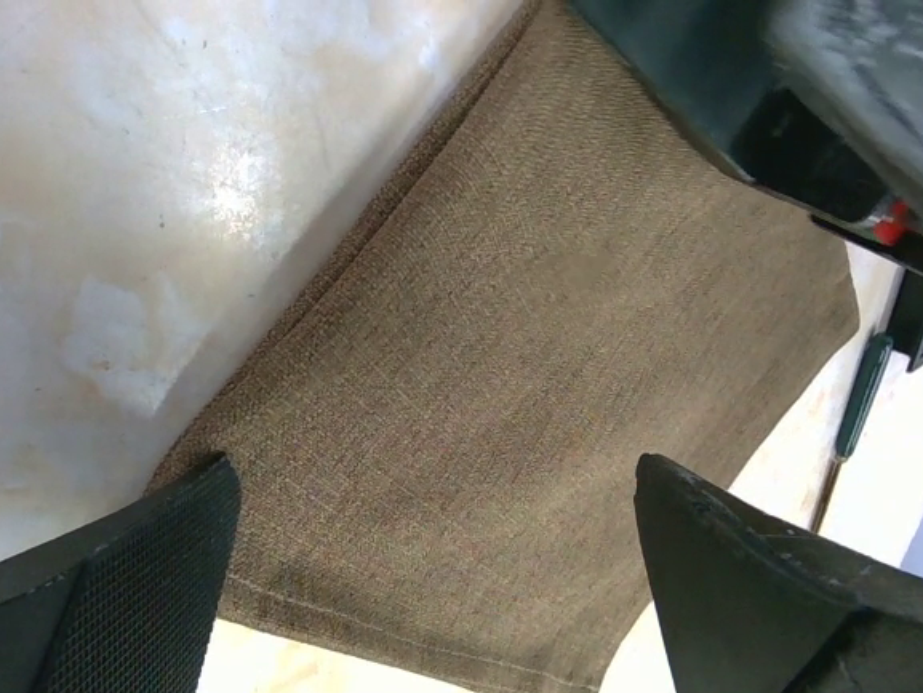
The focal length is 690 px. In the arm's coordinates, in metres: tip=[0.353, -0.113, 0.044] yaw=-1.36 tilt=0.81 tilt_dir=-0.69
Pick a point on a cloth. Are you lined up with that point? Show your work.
Cloth: at (575, 311)
Spot straight below the gripper: (355, 424)
Gap right in the picture ≈ 0.077 m
Gap up in the picture ≈ 0.015 m
Picture right, in the arm's axes = (cos(yaw), sin(yaw)) = (cos(-1.36), sin(-1.36)) = (0.209, -0.978)
Picture up, in the arm's axes = (-sin(yaw), cos(yaw)) = (0.978, 0.209)
Move = gap right × picture right + gap up × picture up = 0.077 × (0.209, -0.978) + 0.015 × (0.978, 0.209) = (0.031, -0.072) m
Target = tip + move = (0.353, -0.113) + (0.031, -0.072) = (0.384, -0.185) m
Distance to move = √(0.031² + (-0.072)²) = 0.078 m
Lined up (within 0.02 m)? 0.078 ≥ 0.02, so no
